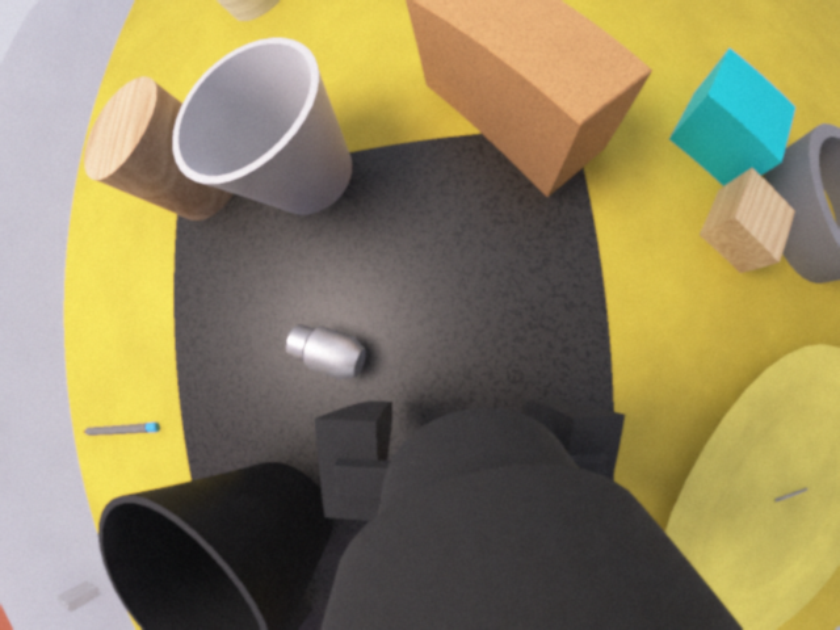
Getting the TCP in line with the cup at (256, 120) takes 10.6 centimeters left and 14.6 centimeters up.
The lateral and vertical move bringing the gripper in line with the plug at (326, 351) is 6.2 centimeters left and 2.6 centimeters up.
The vertical component of the driver bit at (790, 494)'s offset from the gripper axis, in the wrist image, is 6.8 centimeters down.
Compared with the fingertips, the box at (529, 79) sits off to the side by 2.2 centimeters right.
With respect to the fingers, the cube at (735, 121) is located on the right.
The forward offset of the plug at (326, 351) from the gripper's fingertips along the gripper's pointing direction is 0.8 centimeters.
Pointing the fingers straight at the cube at (748, 223) calls for a shift of 14.3 centimeters right and 9.2 centimeters up.
Compared with the jaws, the driver bit at (790, 494) is off to the right.
